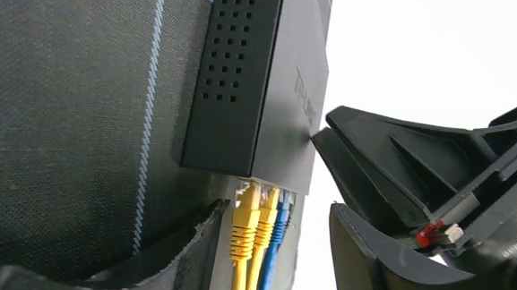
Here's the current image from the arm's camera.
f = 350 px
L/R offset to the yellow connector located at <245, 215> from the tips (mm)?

Left: 15 mm

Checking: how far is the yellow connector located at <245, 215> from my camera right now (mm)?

155 mm

